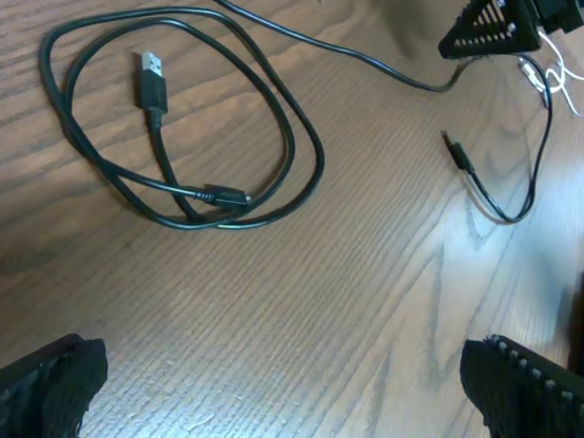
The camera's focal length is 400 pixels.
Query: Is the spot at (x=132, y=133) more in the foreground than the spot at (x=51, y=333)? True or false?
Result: False
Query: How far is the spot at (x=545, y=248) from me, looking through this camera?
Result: Approx. 43.3 cm
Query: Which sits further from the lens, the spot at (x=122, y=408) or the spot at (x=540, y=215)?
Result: The spot at (x=540, y=215)
